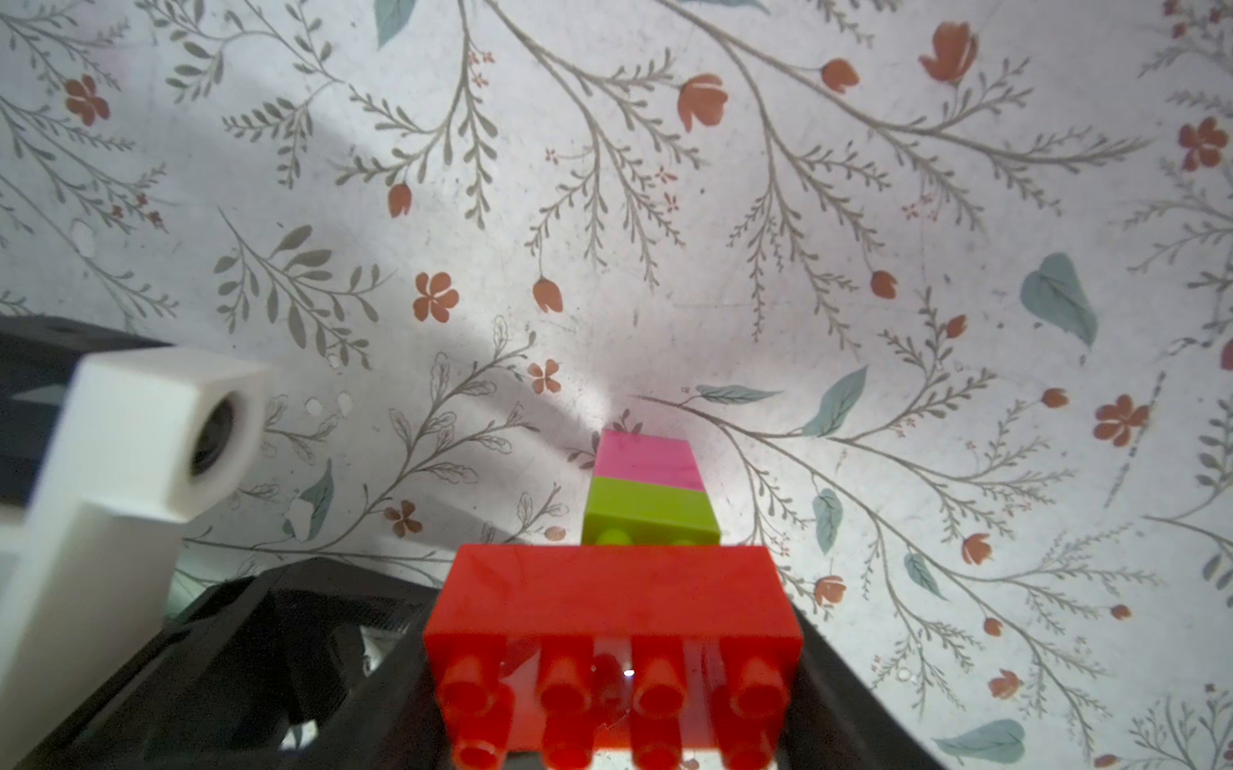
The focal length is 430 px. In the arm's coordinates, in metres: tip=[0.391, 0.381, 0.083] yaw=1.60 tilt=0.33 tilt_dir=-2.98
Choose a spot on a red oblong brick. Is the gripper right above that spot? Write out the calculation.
Red oblong brick: at (614, 600)
Going straight down, the gripper lands at: (614, 622)
Offset right in the picture ≈ 0.000 m
Offset up in the picture ≈ 0.017 m
Picture right, in the arm's axes = (cos(yaw), sin(yaw)) = (cos(1.60), sin(1.60)) = (-0.029, 1.000)
Picture up, in the arm's axes = (-sin(yaw), cos(yaw)) = (-1.000, -0.029)
Move = offset right * picture right + offset up * picture up = 0.000 * (-0.029, 1.000) + 0.017 * (-1.000, -0.029) = (-0.017, 0.000) m
New position = tip + move = (0.391, 0.381) + (-0.017, 0.000) = (0.374, 0.381) m
Distance to move = sqrt((-0.017)^2 + 0.000^2) = 0.017 m
Lined up (within 0.02 m)? 0.017 < 0.02, so yes
